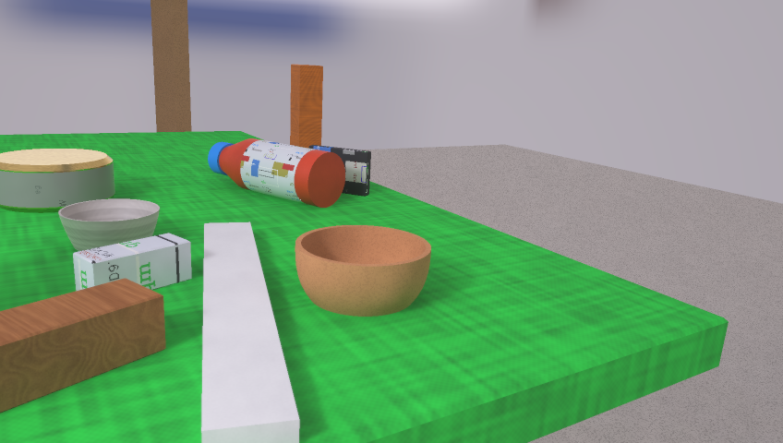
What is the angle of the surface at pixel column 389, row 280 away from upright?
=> 3 deg
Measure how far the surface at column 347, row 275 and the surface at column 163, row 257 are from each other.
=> 10.2 centimeters
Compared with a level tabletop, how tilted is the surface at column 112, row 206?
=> 77 deg
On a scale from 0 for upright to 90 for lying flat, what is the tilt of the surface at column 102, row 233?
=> 16 deg
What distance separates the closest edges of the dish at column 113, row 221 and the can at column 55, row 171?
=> 5.9 centimeters
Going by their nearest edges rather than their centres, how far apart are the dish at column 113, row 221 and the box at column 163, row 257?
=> 3.9 centimeters
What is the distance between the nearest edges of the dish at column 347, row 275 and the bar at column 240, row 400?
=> 1.7 centimeters
